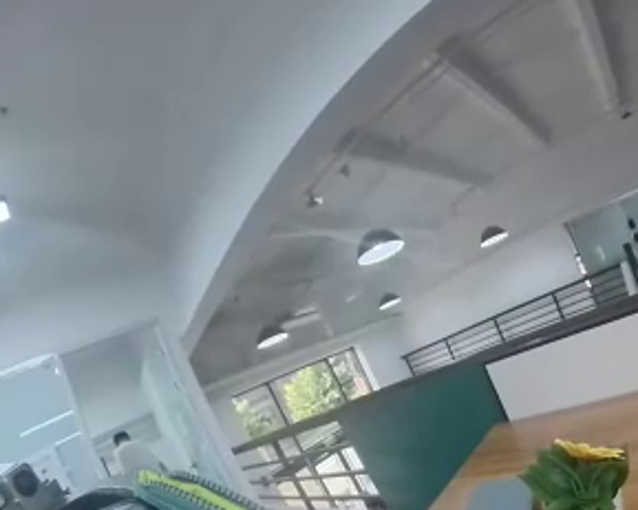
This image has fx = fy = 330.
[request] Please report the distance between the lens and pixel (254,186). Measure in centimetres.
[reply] 196.1cm.
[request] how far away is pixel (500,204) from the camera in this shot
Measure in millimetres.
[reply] 5620mm.
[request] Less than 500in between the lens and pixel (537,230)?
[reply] Yes.
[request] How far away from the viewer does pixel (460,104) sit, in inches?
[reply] 148.8in.
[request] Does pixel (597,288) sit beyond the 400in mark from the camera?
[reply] No.
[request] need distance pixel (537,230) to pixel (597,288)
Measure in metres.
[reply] 1.637m.
